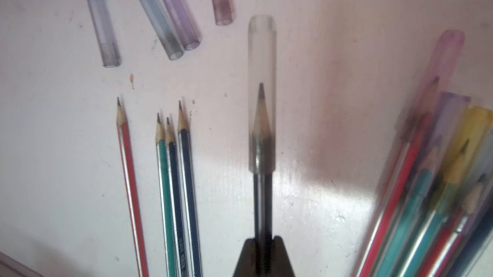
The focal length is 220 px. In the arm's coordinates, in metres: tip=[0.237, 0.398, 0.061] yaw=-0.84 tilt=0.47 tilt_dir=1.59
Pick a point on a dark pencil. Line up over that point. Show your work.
Dark pencil: at (264, 200)
Where the gripper would land: (296, 197)
Gap right in the picture ≈ 0.002 m
Gap up in the picture ≈ 0.024 m
Picture right, in the arm's axes = (cos(yaw), sin(yaw)) = (cos(-0.84), sin(-0.84)) = (0.667, -0.745)
Picture up, in the arm's axes = (-sin(yaw), cos(yaw)) = (0.745, 0.667)
Move = gap right × picture right + gap up × picture up = 0.002 × (0.667, -0.745) + 0.024 × (0.745, 0.667) = (0.019, 0.015) m
Target = tip + move = (0.237, 0.398) + (0.019, 0.015) = (0.256, 0.413) m
Length of the move = √(0.019² + 0.015²) = 0.024 m
Lined up to begin with (within 0.02 m)? 0.024 ≥ 0.02, so no
